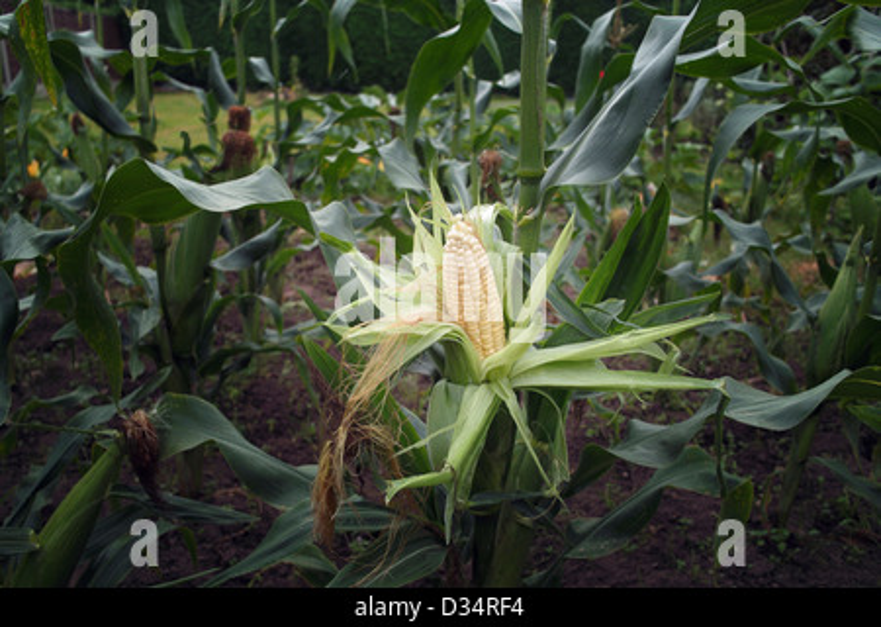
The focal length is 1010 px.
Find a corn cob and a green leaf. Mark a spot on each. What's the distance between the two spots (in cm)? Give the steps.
Corn cob: pixel (470, 290), depth: about 104.0 cm
Green leaf: pixel (602, 347), depth: about 101.7 cm
Gap in the image plane: about 14.4 cm
Depth gap = 104.0 - 101.7 = 2.3 cm
Distance = sqrt(gap in the image plane^2 + depth gap^2) = sqrt(14.4^2 + 2.3^2) = 14.6 cm
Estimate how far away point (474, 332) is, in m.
1.060
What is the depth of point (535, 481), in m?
1.297
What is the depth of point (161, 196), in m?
1.091
